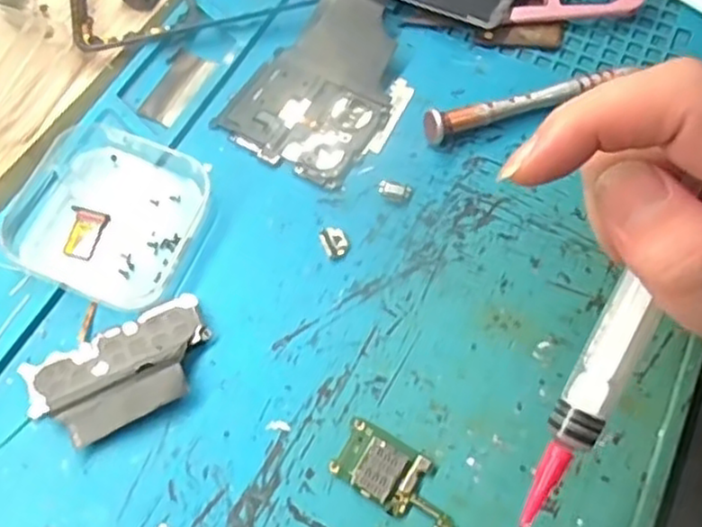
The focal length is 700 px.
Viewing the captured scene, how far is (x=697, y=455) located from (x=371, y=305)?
11.3 cm

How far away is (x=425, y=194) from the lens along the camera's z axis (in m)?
0.27

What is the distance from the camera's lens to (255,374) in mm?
238

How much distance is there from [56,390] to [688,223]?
0.19m

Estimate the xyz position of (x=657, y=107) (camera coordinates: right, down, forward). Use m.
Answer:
(0.070, -0.036, 0.165)

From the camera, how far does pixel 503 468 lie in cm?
22.5

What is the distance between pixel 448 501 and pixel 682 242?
0.10 m

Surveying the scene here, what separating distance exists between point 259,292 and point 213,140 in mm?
71

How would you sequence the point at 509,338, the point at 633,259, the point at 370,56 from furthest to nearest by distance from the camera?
the point at 370,56, the point at 509,338, the point at 633,259

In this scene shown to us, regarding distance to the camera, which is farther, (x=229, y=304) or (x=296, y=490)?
(x=229, y=304)

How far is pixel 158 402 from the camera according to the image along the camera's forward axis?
22.6cm

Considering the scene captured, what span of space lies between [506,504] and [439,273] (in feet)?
0.26

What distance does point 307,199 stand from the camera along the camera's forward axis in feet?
0.89

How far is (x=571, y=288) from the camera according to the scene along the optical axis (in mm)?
254

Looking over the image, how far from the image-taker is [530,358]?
242mm

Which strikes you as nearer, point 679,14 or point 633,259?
point 633,259

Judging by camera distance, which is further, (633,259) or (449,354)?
(449,354)

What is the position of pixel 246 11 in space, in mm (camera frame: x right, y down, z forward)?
(-47, -112, 308)

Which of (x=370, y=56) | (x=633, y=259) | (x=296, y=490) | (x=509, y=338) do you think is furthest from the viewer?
(x=370, y=56)

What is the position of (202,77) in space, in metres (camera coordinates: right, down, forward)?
(-0.064, -0.079, 0.297)

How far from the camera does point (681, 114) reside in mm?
164

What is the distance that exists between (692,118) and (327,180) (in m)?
0.14

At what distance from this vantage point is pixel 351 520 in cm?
21.8
